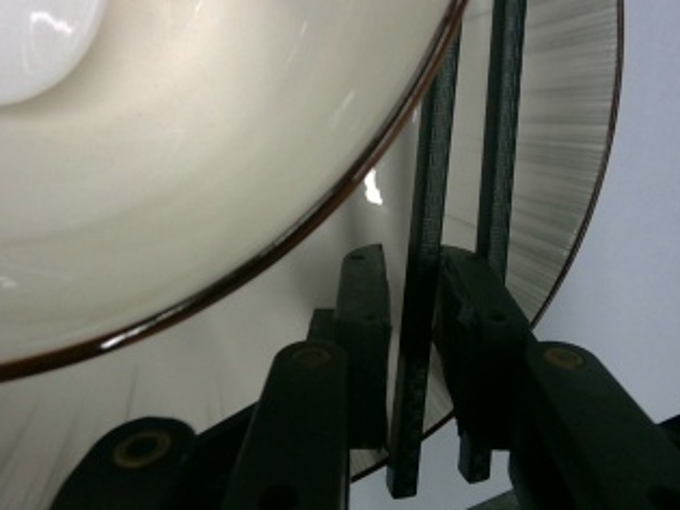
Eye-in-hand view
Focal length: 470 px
What's the distance from my viewpoint to the surface at <607, 470>?
=> around 1.8 in
Find the depth of the surface at <527, 452>.
=> around 2.5 in
Give me the range from the camera to the surface at <512, 225>.
=> around 4.4 in
What's the distance to the surface at <538, 195> from the camera position?
=> around 4.3 in
Is the surface at <143, 33> nearer to the point the photo was taken from than the surface at <648, 176>? True or false?
=> true
Please tell me the depth of the surface at <128, 37> as seen from the camera.
=> around 3.5 in
